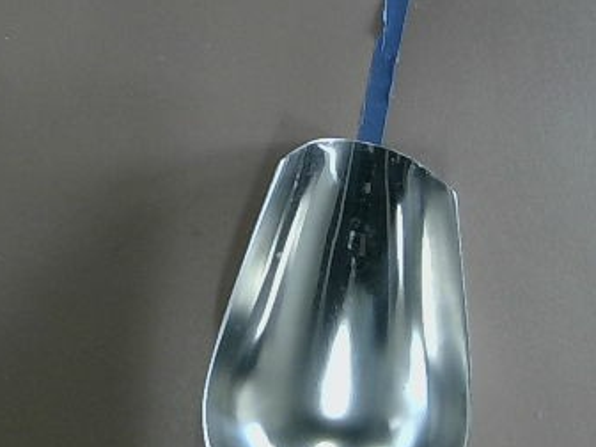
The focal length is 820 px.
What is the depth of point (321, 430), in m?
0.310
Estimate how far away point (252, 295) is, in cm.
31.3
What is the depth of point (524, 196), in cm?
33.4
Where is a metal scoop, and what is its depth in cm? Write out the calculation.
Pixel: (336, 389)
Edge pixels: (217, 344), (467, 344)
Size in pixels = 467 - 217 = 250 px
Actual size ≈ 9.6 cm
Depth = focal length × actual size / size in pixels = 820 × 9.6 / 250 = 31.5 cm
